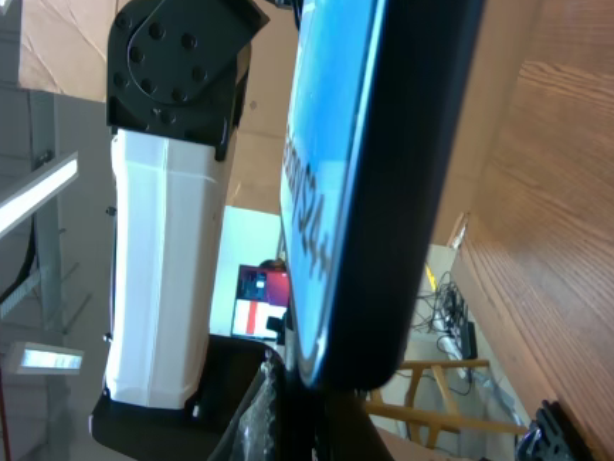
Question: How far does the camera sit from the point at <38, 363>?
Answer: 3.50 m

Question: Where along the depth axis is the point at <51, 170>, counting from the camera?
Answer: 3.23 m

Question: How far does the camera sit from the point at <23, 383>?
Answer: 3.97 m

Question: What's the range from the camera to the point at <128, 326>?
Answer: 0.28 m

